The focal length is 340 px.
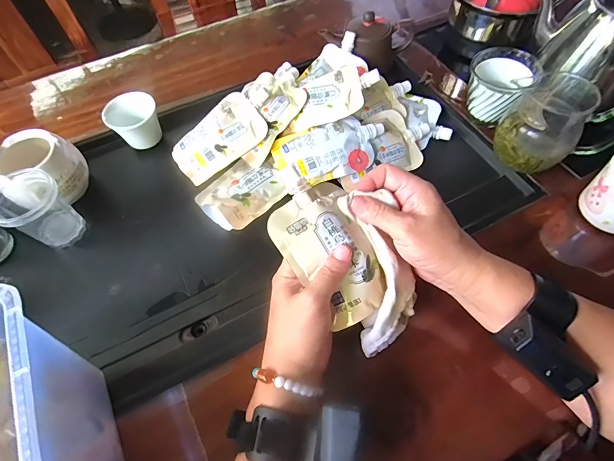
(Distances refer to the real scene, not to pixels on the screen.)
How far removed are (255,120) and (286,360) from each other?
316 millimetres

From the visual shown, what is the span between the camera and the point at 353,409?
0.832 feet

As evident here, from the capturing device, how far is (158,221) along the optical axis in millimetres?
453

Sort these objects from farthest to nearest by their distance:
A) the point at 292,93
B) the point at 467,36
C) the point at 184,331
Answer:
the point at 467,36, the point at 292,93, the point at 184,331

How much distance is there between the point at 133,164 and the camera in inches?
19.92

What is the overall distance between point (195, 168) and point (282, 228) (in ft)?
0.724

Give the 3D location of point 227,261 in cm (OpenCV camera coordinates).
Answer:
(-9.7, 3.8, 41.8)

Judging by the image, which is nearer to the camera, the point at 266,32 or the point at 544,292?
the point at 544,292

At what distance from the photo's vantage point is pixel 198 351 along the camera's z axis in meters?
0.380

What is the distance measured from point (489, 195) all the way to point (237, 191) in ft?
1.099

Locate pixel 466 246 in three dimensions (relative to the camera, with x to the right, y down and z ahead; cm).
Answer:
(13.6, 1.4, 29.3)

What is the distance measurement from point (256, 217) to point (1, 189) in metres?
0.315

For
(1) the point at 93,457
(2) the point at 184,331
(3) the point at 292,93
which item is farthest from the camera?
(3) the point at 292,93

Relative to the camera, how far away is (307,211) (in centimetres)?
30.6

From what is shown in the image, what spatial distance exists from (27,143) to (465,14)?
66.3 centimetres

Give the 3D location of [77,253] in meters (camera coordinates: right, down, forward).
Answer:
(-0.294, 0.029, 0.439)

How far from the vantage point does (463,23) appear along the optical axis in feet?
1.797

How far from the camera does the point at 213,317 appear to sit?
391mm

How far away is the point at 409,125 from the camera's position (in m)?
0.499

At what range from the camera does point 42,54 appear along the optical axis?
1.096 meters

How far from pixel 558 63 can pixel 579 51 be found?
36 millimetres

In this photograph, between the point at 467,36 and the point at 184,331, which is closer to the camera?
the point at 184,331

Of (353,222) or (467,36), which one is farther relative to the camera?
(467,36)
